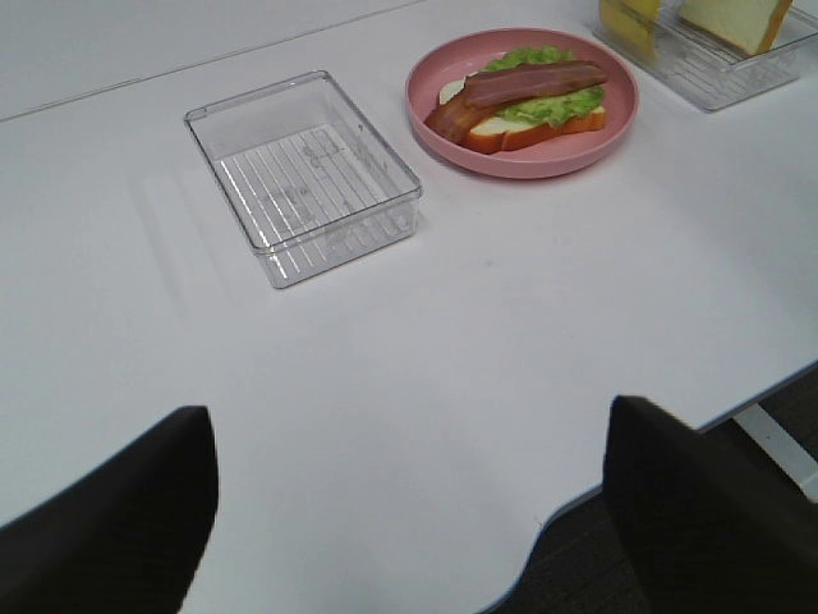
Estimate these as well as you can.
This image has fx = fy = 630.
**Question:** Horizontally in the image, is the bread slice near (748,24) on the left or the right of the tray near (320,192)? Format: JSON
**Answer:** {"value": "right"}

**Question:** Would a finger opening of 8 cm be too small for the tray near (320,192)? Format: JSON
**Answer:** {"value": true}

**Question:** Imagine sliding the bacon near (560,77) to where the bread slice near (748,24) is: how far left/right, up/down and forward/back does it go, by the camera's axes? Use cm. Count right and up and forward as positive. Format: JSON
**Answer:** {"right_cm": 20, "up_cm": 7, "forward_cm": 6}

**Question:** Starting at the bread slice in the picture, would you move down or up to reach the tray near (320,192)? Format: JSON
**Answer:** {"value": "down"}

